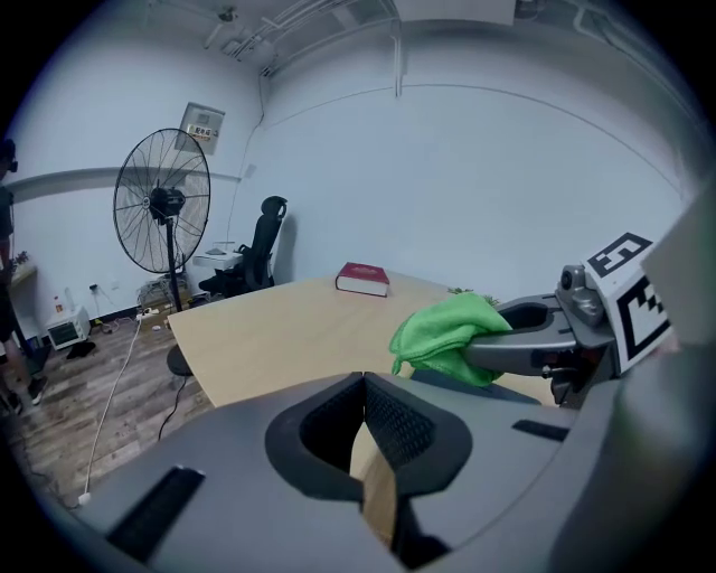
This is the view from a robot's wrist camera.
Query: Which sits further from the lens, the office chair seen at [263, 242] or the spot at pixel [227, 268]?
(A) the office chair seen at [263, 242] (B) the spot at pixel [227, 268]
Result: (A)
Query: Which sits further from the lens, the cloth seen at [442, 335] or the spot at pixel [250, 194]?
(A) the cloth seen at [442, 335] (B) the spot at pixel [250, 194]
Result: (B)
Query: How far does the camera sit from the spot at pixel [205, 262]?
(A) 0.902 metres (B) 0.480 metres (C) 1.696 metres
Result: (A)
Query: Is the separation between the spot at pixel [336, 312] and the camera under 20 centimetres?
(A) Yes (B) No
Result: (B)
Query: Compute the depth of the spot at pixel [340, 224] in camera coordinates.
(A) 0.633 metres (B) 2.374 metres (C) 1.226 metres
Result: (C)
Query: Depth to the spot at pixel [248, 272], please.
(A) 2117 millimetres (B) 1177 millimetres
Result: (B)
